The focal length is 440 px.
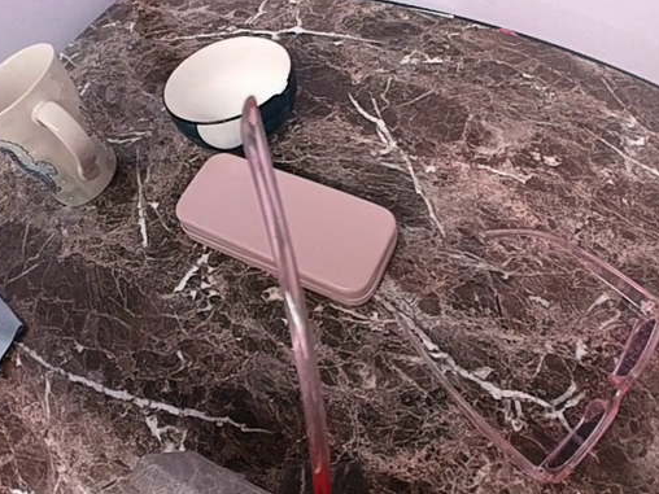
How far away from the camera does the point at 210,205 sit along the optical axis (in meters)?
0.33

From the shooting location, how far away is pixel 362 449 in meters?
0.26

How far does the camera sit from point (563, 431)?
249 mm

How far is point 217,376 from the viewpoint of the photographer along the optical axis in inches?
11.59

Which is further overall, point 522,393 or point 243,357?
point 243,357

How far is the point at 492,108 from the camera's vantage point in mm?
381

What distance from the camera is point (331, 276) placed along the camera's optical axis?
0.946 feet

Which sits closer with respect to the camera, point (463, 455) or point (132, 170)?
point (463, 455)

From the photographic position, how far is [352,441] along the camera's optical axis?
265 millimetres

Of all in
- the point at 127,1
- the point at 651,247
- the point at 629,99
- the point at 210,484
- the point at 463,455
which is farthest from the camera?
the point at 127,1

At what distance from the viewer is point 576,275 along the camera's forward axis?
29.8 centimetres

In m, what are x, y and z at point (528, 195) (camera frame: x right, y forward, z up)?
(0.161, 0.334, 0.042)

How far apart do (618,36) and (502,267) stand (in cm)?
32.5

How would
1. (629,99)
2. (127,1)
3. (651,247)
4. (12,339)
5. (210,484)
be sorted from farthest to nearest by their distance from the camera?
(127,1)
(629,99)
(12,339)
(651,247)
(210,484)

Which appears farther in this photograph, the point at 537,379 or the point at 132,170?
the point at 132,170

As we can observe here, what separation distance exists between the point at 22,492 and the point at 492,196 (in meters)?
0.45

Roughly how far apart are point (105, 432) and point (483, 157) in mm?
371

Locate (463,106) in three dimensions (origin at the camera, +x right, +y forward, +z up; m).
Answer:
(0.123, 0.384, 0.129)

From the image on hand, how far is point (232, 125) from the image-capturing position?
32.5 centimetres

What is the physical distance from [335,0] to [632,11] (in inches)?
13.60

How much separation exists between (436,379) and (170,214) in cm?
25.1

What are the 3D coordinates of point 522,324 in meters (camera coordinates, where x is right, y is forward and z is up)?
(0.134, 0.287, -0.053)

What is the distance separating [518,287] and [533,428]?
101mm
